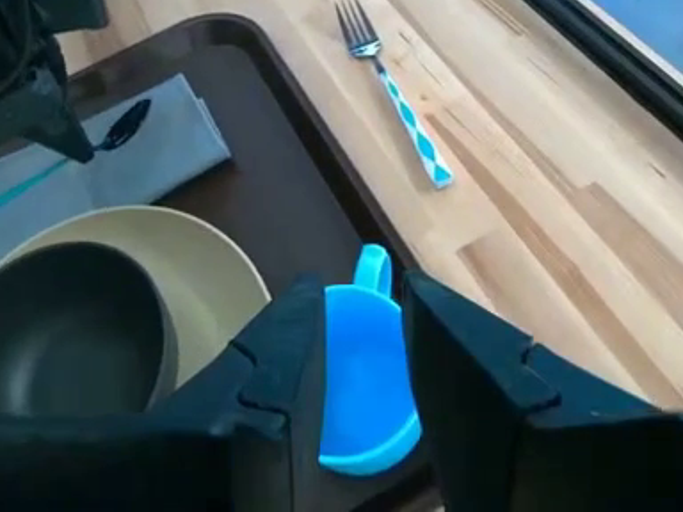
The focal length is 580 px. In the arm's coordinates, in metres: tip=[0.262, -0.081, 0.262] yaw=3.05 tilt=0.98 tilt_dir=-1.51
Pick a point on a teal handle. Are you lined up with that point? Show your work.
Teal handle: pixel (374, 264)
Where the gripper would land if lowered vertically: (439, 492)
Offset right in the image: about -0.020 m
Offset up in the image: about 0.104 m
Image right, in the arm's axes = (cos(yaw), sin(yaw)) = (cos(3.05), sin(3.05)) = (-0.996, 0.091)
Image up, in the arm's axes = (-sin(yaw), cos(yaw)) = (-0.091, -0.996)
Move = offset right * image right + offset up * image up = -0.020 * (-0.996, 0.091) + 0.104 * (-0.091, -0.996) = (0.010, -0.105) m
Goal = tip + move = (0.262, -0.081) + (0.010, -0.105) = (0.272, -0.186) m
Distance to move = sqrt(0.010^2 + (-0.105)^2) = 0.105 m
Lined up (within 0.02 m)? 0.105 >= 0.02, so no
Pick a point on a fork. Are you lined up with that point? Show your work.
Fork: pixel (363, 41)
Where the gripper would land if lowered vertically: (439, 492)
Offset right in the image: about -0.023 m
Offset up in the image: about 0.360 m
Image right, in the arm's axes = (cos(yaw), sin(yaw)) = (cos(3.05), sin(3.05)) = (-0.996, 0.091)
Image up, in the arm's axes = (-sin(yaw), cos(yaw)) = (-0.091, -0.996)
Move = offset right * image right + offset up * image up = -0.023 * (-0.996, 0.091) + 0.360 * (-0.091, -0.996) = (-0.010, -0.361) m
Goal = tip + move = (0.262, -0.081) + (-0.010, -0.361) = (0.252, -0.442) m
Distance to move = sqrt((-0.010)^2 + (-0.361)^2) = 0.361 m
Lined up (within 0.02 m)? 0.361 >= 0.02, so no
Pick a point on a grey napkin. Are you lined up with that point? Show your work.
Grey napkin: pixel (50, 191)
Where the gripper would land if lowered vertically: (439, 492)
Offset right in the image: about -0.296 m
Offset up in the image: about 0.233 m
Image right, in the arm's axes = (cos(yaw), sin(yaw)) = (cos(3.05), sin(3.05)) = (-0.996, 0.091)
Image up, in the arm's axes = (-sin(yaw), cos(yaw)) = (-0.091, -0.996)
Move = offset right * image right + offset up * image up = -0.296 * (-0.996, 0.091) + 0.233 * (-0.091, -0.996) = (0.274, -0.259) m
Goal = tip + move = (0.262, -0.081) + (0.274, -0.259) = (0.536, -0.340) m
Distance to move = sqrt(0.274^2 + (-0.259)^2) = 0.377 m
Lined up (within 0.02 m)? 0.377 >= 0.02, so no
